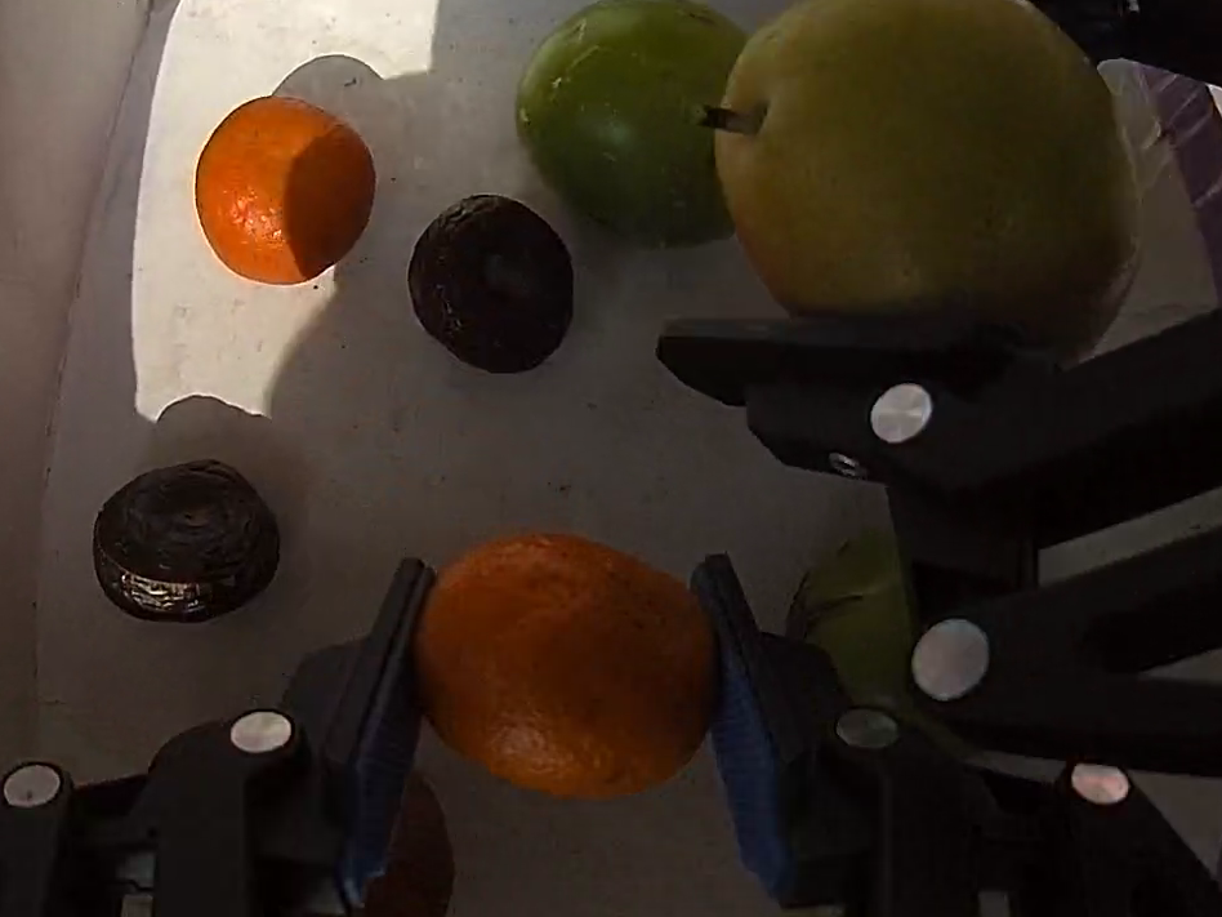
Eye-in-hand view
The width across the dark wrinkled fruit near column 489, row 275 works out to 1.6 inches.
From the look of it, the green fruit near column 618, row 88 is 6.4 inches from the camera.
